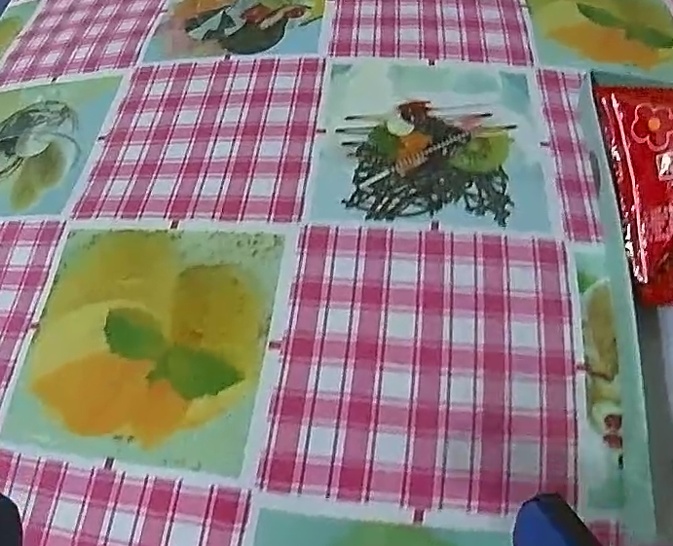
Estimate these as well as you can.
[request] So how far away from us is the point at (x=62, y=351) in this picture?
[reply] 0.246 m
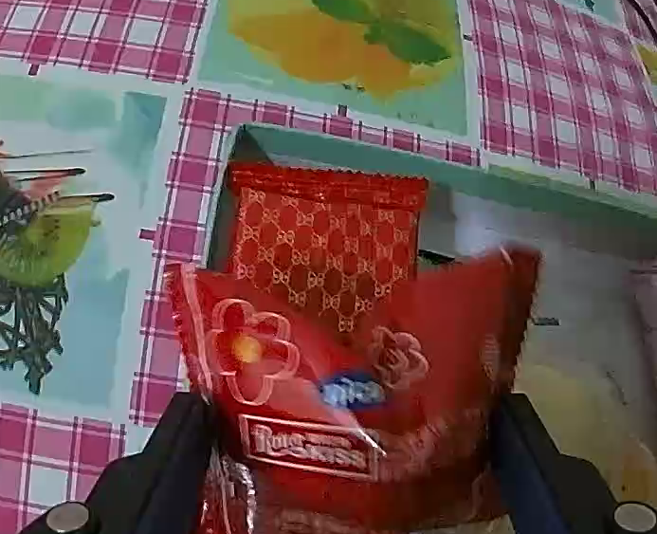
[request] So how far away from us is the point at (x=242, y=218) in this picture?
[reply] 0.160 m
